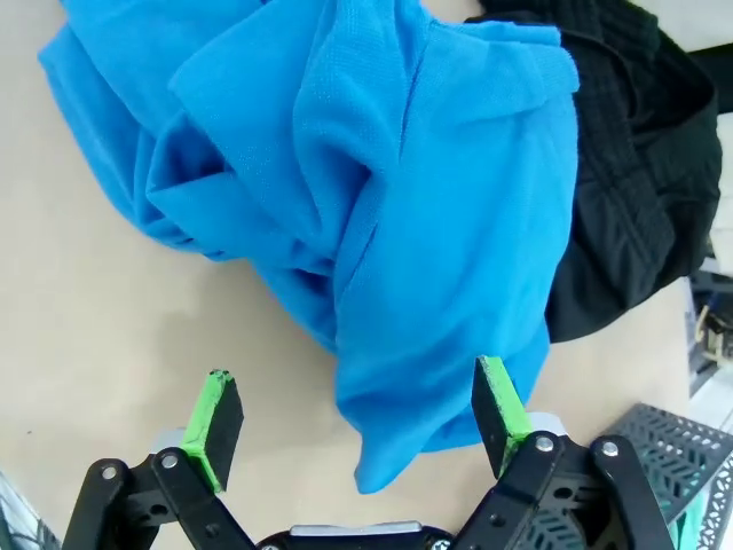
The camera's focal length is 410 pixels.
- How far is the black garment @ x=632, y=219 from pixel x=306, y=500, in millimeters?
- My estimate is 279 millimeters.
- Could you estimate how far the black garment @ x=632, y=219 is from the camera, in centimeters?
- The camera is 21.7 centimeters from the black garment @ x=632, y=219.
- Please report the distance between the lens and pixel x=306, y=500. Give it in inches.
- The camera is 10.2 inches from pixel x=306, y=500.
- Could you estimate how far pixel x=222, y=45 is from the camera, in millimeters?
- Its depth is about 113 millimeters.
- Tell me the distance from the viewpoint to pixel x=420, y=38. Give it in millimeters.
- Its depth is about 112 millimeters.
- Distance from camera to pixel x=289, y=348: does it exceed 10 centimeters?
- yep
